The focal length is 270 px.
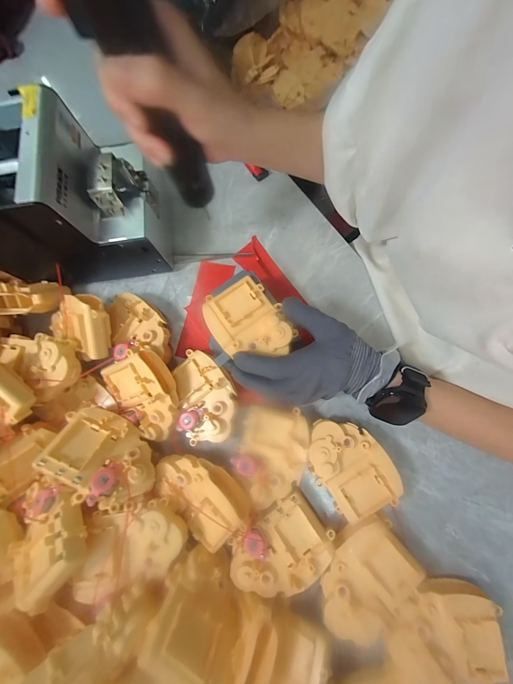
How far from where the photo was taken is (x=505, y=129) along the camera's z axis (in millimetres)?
151

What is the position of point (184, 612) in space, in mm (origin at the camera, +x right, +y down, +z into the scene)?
(-60, 227, 227)

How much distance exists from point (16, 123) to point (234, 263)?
0.257m

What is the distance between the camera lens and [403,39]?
0.180 meters

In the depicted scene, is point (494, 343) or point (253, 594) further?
point (253, 594)

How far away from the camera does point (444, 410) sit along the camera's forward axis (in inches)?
10.38

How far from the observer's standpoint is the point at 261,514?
271 millimetres

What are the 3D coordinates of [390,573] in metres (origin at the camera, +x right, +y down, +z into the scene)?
(0.123, 0.213, 0.250)

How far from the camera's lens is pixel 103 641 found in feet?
0.654

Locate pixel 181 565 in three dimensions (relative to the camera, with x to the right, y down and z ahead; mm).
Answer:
(-69, 207, 251)

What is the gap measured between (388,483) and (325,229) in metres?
0.305

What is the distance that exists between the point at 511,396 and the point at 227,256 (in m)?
0.326

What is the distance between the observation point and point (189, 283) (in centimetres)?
35.7

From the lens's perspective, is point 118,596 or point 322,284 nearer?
point 118,596

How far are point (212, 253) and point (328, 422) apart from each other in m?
0.253

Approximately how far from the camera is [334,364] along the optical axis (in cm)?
25.7

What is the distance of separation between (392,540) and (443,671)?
100 mm

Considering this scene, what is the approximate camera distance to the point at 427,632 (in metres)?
0.237

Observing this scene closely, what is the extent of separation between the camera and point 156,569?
24.1 centimetres

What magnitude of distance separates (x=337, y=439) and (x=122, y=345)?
25.4 cm

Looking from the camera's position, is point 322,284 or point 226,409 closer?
point 226,409
